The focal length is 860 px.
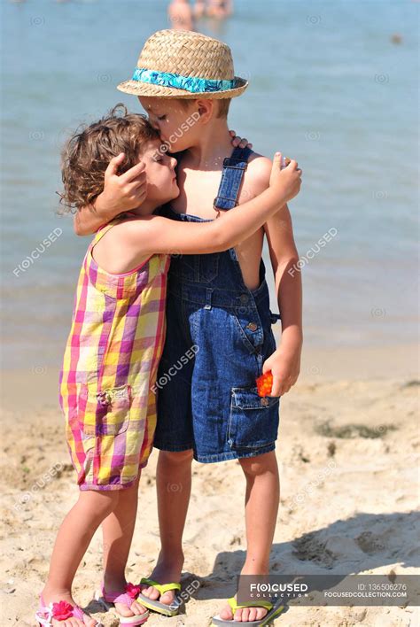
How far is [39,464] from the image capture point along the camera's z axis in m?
3.88

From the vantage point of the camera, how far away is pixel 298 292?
105 inches

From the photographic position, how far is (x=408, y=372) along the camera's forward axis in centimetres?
517

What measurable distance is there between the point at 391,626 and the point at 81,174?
1711mm

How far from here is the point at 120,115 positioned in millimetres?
2656

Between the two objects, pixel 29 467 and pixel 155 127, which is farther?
pixel 29 467

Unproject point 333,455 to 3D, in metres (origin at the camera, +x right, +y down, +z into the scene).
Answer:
(0.58, 0.67, 4.03)

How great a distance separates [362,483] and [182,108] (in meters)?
1.97

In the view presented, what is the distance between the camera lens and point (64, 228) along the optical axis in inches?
263

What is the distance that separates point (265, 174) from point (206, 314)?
1.49 feet

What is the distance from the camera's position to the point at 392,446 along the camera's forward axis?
4.11 metres

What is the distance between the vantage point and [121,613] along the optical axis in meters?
2.78

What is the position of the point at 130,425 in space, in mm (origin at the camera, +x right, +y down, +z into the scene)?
(-236, 334, 2557)

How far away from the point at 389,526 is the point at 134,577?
1.04m

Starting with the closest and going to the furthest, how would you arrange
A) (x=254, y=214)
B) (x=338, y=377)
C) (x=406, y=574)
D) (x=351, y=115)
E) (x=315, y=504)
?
(x=254, y=214) < (x=406, y=574) < (x=315, y=504) < (x=338, y=377) < (x=351, y=115)

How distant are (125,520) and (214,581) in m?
0.51

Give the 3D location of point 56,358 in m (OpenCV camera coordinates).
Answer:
(-0.91, 0.26, 5.05)

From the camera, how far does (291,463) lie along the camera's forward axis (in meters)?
3.93

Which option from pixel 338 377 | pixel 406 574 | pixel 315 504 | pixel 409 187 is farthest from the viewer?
pixel 409 187

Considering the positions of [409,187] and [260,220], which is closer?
[260,220]

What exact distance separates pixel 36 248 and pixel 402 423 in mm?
3190

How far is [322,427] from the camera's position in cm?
430

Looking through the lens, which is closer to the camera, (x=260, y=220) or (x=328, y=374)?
(x=260, y=220)
